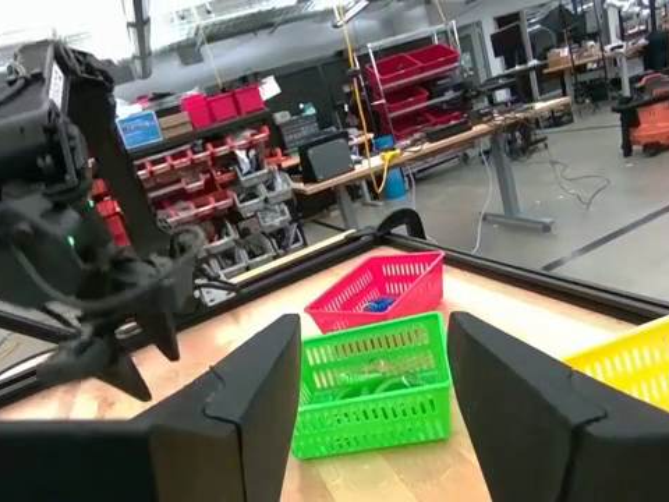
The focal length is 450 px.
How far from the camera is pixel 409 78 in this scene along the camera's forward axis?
16.377 ft

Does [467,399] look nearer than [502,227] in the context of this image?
Yes

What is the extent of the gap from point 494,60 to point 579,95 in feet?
4.499

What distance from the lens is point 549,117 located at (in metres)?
3.013

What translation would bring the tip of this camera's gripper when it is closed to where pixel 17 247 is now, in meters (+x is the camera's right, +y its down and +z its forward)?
(-0.229, -0.022, 0.196)

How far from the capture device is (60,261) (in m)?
0.317

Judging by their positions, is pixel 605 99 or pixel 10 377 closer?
pixel 10 377

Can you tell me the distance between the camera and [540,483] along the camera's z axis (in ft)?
0.222

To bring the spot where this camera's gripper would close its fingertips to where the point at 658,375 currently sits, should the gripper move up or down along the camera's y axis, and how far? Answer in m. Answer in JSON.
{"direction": "down", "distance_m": 0.066}

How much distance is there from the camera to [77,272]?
1.079 feet

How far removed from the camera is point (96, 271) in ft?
1.243

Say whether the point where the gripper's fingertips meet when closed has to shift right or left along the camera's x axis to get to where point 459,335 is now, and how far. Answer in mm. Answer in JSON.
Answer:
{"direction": "right", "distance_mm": 18}

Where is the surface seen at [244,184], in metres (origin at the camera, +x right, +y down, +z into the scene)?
(-0.453, -0.332, 2.257)

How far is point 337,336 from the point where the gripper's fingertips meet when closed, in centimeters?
32.8

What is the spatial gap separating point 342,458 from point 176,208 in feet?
6.983

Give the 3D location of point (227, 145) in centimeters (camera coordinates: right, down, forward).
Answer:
(-53.5, -52.6, 224.4)

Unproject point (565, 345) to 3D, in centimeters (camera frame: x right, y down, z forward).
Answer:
(20.5, 8.4, 39.9)

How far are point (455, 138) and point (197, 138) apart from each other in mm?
1420

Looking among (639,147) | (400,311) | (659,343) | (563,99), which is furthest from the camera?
(639,147)

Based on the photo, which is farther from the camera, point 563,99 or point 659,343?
point 563,99

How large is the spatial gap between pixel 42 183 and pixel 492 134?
2.820 metres

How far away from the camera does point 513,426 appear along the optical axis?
7.5 cm

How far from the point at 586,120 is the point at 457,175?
71.53 inches

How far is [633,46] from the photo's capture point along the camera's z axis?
15.114ft

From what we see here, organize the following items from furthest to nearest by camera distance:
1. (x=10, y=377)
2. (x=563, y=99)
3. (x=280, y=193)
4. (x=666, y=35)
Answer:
1. (x=666, y=35)
2. (x=563, y=99)
3. (x=280, y=193)
4. (x=10, y=377)

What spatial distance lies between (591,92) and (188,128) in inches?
205.05

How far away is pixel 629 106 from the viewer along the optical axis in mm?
3529
